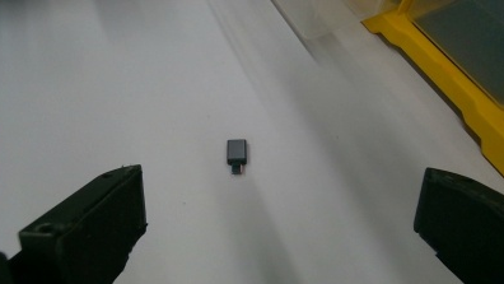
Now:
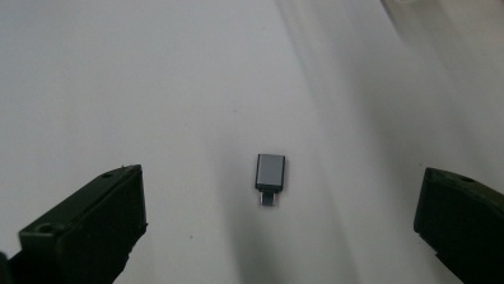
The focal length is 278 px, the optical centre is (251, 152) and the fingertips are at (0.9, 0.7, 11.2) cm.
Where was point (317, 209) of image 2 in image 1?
[272, 172]
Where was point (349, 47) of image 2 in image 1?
[282, 69]
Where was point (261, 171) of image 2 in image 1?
[230, 151]
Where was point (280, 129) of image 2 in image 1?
[240, 123]
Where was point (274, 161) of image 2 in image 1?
[238, 143]
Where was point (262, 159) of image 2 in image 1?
[230, 143]
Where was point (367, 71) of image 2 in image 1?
[296, 84]
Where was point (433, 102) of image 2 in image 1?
[342, 99]
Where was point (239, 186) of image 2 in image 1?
[215, 164]
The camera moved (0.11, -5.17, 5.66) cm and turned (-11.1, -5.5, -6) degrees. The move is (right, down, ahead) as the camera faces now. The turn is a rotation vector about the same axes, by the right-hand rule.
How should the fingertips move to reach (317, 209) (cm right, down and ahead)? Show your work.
In image 1: (272, 172)
Lens distortion: small
With the camera's turn undone = (272, 172) rotated by (11.1, 5.5, 6) degrees = (300, 121)
Parallax in y = 121 − 209 = -88 px
Pixels from centre = 121 − 152 = -31 px
Depth = (focal length × move down − pixels from centre × move ahead) ÷ parallax = (278 × (-5.17) − (-31) × 5.66) ÷ (-88) = (-1437.26 − (-175.46)) ÷ (-88) = -1261.8 ÷ (-88) = 14.3 cm
Right of the camera = (x − centre x) × depth ÷ focal length = (317 − 251) × 14.3 ÷ 278 = 3.4 cm
Down from the camera = (y − centre y) × depth ÷ focal length = (209 − 152) × 14.3 ÷ 278 = 2.9 cm
Offset = (right, down, depth) − fingertips = (3.4, 2.9, 14.3) − (0.9, 0.7, 11.2) = (2.5, 2.2, 3.1) cm
Between the fingers? no
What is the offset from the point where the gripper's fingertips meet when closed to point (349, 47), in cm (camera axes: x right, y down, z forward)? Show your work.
In image 1: (282, 69)
Lens distortion: small
With the camera's turn undone = (282, 69) rotated by (11.1, 5.5, 6) degrees = (326, 10)
Parallax in y = 10 − 47 = -37 px
Pixels from centre = 10 − 152 = -142 px
Depth = (focal length × move down − pixels from centre × move ahead) ÷ parallax = (278 × (-5.17) − (-142) × 5.66) ÷ (-37) = (-1437.26 − (-803.72)) ÷ (-37) = -633.54 ÷ (-37) = 17.1 cm
Right of the camera = (x − centre x) × depth ÷ focal length = (349 − 251) × 17.1 ÷ 278 = 6.0 cm
Down from the camera = (y − centre y) × depth ÷ focal length = (47 − 152) × 17.1 ÷ 278 = -6.5 cm
Offset = (right, down, depth) − fingertips = (6.0, -6.5, 17.1) − (0.9, 0.7, 11.2) = (5.1, -7.2, 5.9) cm
Between the fingers? no
